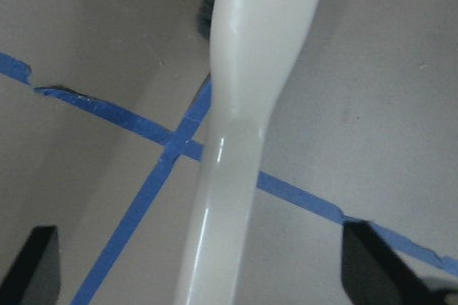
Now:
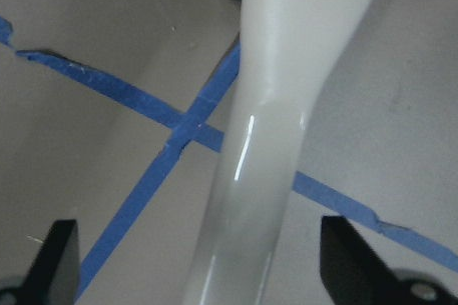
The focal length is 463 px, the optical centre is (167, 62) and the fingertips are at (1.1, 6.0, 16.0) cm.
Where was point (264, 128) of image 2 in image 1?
[231, 142]
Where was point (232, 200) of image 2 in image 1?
[208, 205]
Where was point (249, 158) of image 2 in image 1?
[221, 168]
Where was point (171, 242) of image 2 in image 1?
[169, 243]
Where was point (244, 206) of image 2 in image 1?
[218, 210]
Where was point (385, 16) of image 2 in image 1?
[329, 44]
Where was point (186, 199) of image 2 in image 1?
[179, 204]
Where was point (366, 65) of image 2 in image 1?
[318, 85]
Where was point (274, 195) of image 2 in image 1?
[241, 199]
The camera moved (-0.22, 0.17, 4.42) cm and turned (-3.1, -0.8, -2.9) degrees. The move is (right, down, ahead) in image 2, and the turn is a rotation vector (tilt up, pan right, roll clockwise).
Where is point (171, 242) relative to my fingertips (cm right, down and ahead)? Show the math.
Same point in image 1: (169, 243)
Lens distortion: small
With the camera's turn undone = (169, 243) rotated by (3.1, 0.8, 2.9) degrees = (167, 215)
Shift in y = 215 - 242 = -27 px
Pixels from centre = 215 - 62 = 153 px
Depth = (focal length · move down - pixels from centre · move ahead) / shift = (463 · 0.17 - 153 · 4.42) / (-27) = (78.71 - 676.26) / (-27) = -597.55 / (-27) = 22.1 cm
Right of the camera = (x - centre x) · depth / focal length = (171 - 167) · 22.1 / 463 = 0.2 cm
Down from the camera = (y - centre y) · depth / focal length = (242 - 62) · 22.1 / 463 = 8.6 cm
Offset = (right, down, depth) - fingertips = (0.2, 8.6, 22.1) - (1.1, 6.0, 16.0) = (-0.9, 2.6, 6.1) cm
Between the fingers? no
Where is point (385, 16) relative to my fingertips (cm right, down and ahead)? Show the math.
Same point in image 1: (329, 44)
Lens distortion: small
With the camera's turn undone = (329, 44) rotated by (3.1, 0.8, 2.9) degrees = (338, 27)
Shift in x = 338 - 385 = -47 px
Pixels from centre = 338 - 167 = 171 px
Depth = (focal length · move right - pixels from centre · move ahead) / shift = (463 · (-0.22) - 171 · 4.42) / (-47) = (-101.86 - 755.82) / (-47) = -857.68 / (-47) = 18.2 cm
Right of the camera = (x - centre x) · depth / focal length = (385 - 167) · 18.2 / 463 = 8.6 cm
Down from the camera = (y - centre y) · depth / focal length = (16 - 62) · 18.2 / 463 = -1.8 cm
Offset = (right, down, depth) - fingertips = (8.6, -1.8, 18.2) - (1.1, 6.0, 16.0) = (7.5, -7.8, 2.2) cm
Between the fingers? no
